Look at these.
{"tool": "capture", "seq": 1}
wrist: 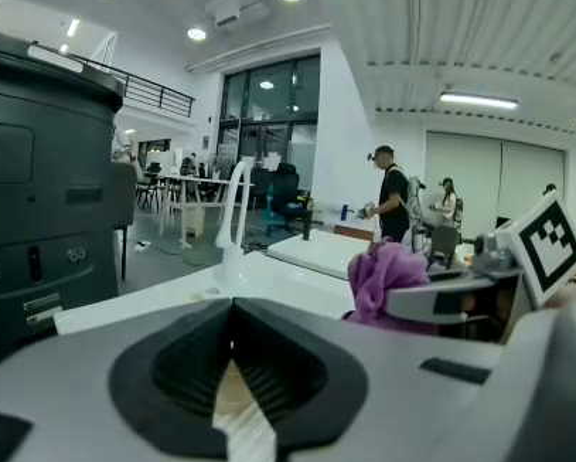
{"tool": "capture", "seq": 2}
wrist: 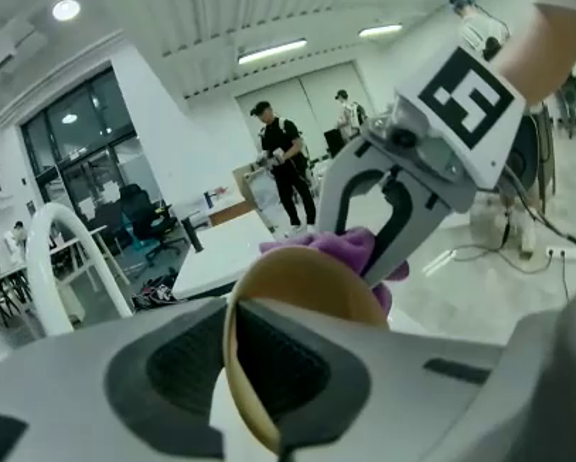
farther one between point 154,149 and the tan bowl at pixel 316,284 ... point 154,149
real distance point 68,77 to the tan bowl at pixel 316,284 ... 5.6 meters
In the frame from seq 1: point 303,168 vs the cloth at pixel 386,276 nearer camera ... the cloth at pixel 386,276
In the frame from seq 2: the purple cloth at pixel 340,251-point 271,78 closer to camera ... the purple cloth at pixel 340,251
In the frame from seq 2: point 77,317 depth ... 1.2 meters
